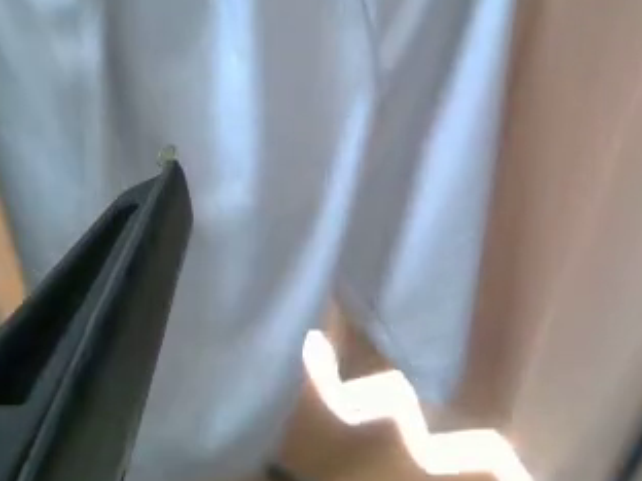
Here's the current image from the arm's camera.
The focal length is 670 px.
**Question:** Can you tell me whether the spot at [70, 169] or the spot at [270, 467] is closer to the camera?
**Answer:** the spot at [70, 169]

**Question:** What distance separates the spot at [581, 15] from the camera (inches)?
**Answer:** approximately 22.1 inches

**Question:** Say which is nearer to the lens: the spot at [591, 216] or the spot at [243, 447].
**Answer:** the spot at [591, 216]

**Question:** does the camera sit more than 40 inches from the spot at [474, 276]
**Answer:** no

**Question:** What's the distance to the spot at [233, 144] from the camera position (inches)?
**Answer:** approximately 22.1 inches

